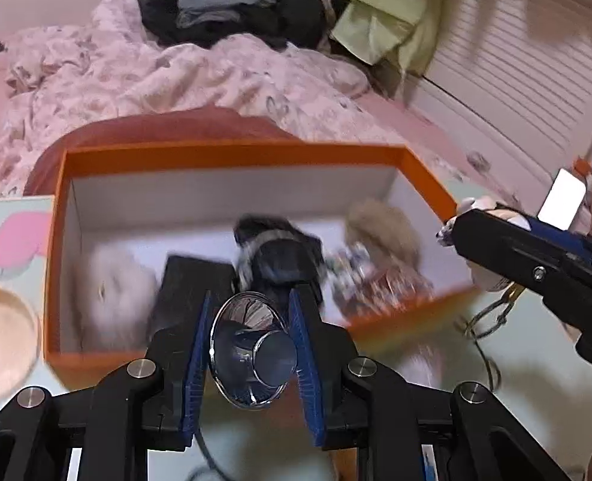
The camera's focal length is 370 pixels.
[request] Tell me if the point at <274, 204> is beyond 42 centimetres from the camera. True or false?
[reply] False
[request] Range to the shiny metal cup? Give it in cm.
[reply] 10.7 centimetres
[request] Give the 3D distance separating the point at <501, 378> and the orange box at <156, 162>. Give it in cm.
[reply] 28.4 centimetres
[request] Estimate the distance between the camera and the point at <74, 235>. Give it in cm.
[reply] 19.1 centimetres
